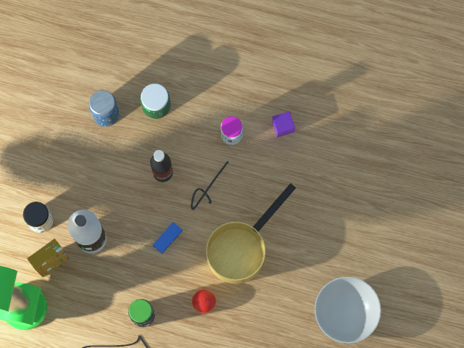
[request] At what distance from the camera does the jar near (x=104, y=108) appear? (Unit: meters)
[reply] 3.96
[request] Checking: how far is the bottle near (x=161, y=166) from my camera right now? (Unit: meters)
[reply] 3.89
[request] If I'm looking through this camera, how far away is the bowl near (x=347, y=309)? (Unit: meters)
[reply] 3.97
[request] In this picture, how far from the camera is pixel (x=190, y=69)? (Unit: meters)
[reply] 4.13
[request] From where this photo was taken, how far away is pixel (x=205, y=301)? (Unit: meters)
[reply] 3.92
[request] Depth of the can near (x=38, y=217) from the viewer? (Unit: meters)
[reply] 3.92
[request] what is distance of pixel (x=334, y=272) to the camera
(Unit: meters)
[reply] 4.00
